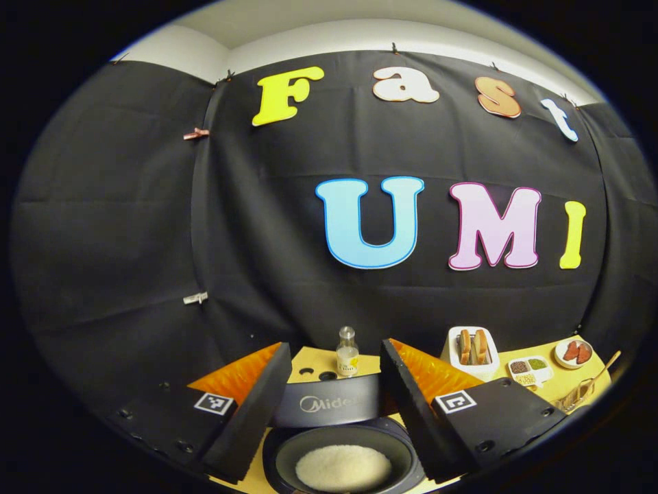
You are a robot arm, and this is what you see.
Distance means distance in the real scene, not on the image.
measured distance pixel (349, 151) to pixel (385, 184) ... 0.165 m
viewer distance to pixel (243, 161) ... 0.713 m
nearer item, pixel (385, 184) vs pixel (195, 197) ... pixel (385, 184)
estimated depth of pixel (212, 269) ... 0.749 m
